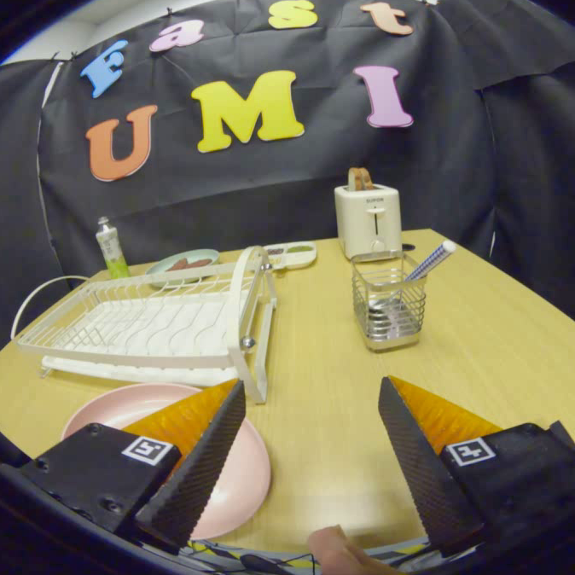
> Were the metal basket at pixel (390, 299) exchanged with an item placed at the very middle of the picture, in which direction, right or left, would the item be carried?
right
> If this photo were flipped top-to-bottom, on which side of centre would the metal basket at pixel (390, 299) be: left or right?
right
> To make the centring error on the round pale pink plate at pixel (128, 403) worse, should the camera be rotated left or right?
right
